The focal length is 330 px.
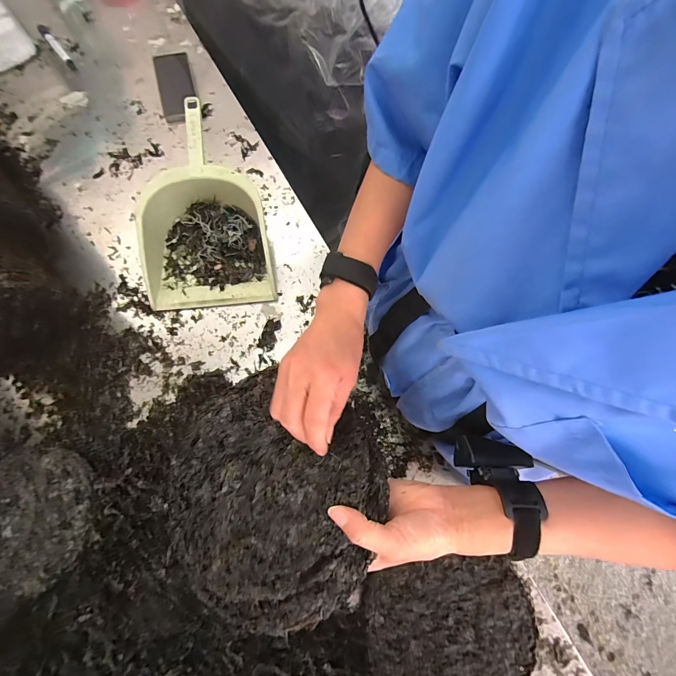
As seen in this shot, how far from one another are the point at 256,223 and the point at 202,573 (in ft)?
1.825

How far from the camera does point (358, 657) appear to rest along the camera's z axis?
48.3cm

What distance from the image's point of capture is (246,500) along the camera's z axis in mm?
300

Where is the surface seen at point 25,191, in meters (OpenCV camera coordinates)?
(-0.576, -0.271, 0.611)

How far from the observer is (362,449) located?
30.1 centimetres

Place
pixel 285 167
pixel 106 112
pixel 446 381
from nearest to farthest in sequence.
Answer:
1. pixel 446 381
2. pixel 106 112
3. pixel 285 167

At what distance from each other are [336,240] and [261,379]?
968 mm

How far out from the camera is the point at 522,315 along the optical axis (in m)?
0.183

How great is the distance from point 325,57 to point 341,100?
0.274 ft

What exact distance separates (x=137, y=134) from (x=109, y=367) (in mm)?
492

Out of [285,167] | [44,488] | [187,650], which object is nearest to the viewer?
[187,650]

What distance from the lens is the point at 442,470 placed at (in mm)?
565

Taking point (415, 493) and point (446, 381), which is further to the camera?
point (446, 381)

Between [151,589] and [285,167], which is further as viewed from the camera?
[285,167]

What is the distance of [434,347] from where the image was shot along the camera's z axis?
33.6 cm

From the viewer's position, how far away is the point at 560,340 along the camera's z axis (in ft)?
0.482

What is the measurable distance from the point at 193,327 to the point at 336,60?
24.53 inches

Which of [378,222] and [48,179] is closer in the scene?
[378,222]

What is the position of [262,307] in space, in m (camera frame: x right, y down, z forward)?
(-0.141, -0.056, 0.615)

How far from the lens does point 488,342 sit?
172 millimetres

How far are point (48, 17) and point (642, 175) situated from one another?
4.071 feet

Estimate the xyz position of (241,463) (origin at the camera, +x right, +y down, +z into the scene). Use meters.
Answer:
(-0.094, 0.122, 0.322)

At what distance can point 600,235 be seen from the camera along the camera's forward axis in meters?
0.148
